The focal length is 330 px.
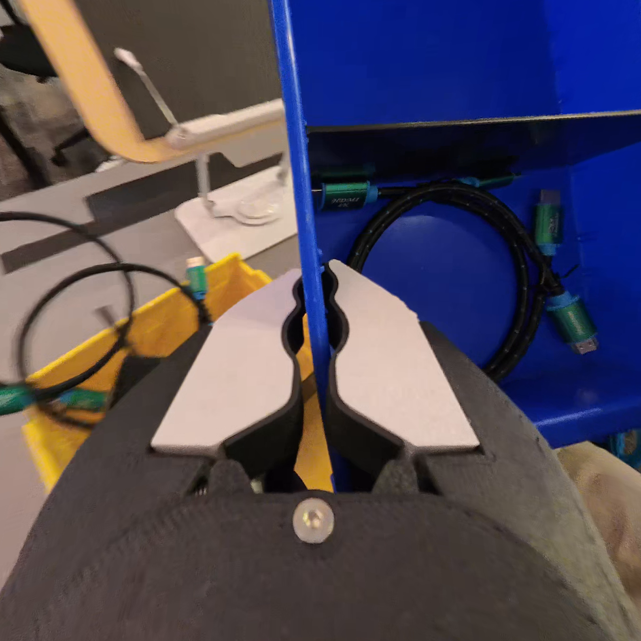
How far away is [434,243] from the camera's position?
0.195 meters

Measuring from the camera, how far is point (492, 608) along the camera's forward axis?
0.044 m

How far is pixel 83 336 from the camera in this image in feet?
1.289

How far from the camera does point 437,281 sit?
0.648 feet

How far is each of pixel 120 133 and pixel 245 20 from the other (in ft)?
0.643

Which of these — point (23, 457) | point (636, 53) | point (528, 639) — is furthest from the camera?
point (23, 457)

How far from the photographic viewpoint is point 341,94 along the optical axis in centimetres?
17.9

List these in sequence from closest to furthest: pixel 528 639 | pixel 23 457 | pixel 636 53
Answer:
pixel 528 639 → pixel 636 53 → pixel 23 457

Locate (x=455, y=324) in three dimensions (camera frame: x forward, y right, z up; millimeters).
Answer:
(202, 83, -1)

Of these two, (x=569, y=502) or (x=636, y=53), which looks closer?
(x=569, y=502)

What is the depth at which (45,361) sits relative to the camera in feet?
1.228

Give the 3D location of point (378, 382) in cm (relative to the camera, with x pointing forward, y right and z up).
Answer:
(7.8, 1.4, -1.4)

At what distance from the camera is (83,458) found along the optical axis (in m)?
0.063

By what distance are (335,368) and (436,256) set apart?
0.469 feet

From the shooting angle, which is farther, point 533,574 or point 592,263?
point 592,263

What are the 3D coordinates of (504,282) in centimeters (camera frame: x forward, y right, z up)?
(20.5, 11.6, 2.6)

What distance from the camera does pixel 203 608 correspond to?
0.144 ft

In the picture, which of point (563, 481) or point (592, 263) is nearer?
point (563, 481)

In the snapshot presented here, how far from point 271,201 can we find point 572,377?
453 mm

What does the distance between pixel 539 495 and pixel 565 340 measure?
192mm

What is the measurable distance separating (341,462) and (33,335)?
1.478 feet

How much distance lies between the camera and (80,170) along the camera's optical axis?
167.5cm

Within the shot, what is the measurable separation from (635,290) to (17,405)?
40.9cm
